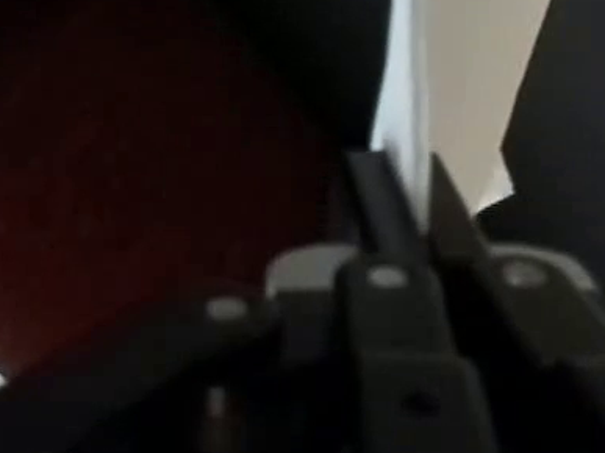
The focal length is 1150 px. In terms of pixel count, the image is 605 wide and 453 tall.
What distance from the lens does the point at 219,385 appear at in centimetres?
11.7

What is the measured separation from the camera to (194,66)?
0.946 metres

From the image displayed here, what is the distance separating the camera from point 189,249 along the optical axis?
3.045 ft

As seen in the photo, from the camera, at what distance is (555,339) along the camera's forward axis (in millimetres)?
121

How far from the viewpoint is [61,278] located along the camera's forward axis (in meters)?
0.876

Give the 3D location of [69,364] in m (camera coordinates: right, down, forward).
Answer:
(-0.023, 0.013, 0.111)

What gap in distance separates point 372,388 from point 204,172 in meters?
0.845

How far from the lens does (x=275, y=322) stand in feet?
0.416

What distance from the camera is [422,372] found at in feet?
0.347

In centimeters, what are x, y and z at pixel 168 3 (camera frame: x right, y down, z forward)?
(-11.2, -18.6, 93.7)

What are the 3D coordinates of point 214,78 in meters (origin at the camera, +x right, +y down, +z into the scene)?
(-0.074, -0.124, 0.953)

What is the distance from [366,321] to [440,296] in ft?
0.042

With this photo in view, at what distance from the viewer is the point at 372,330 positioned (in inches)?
4.73

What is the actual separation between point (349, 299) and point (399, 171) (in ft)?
0.136

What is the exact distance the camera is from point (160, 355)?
0.369 feet
